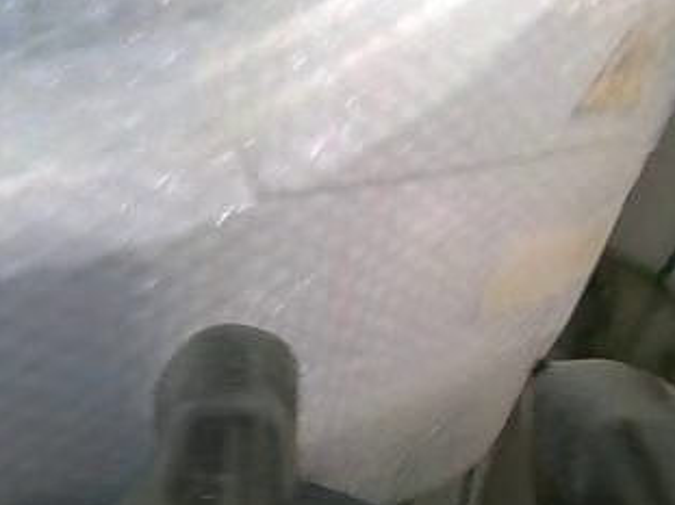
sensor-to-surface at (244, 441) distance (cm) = 8
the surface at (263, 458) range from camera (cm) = 7
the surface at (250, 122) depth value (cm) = 23
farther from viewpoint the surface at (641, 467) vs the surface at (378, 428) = surface at (378, 428)
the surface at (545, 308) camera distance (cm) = 38
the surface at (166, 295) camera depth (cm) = 23
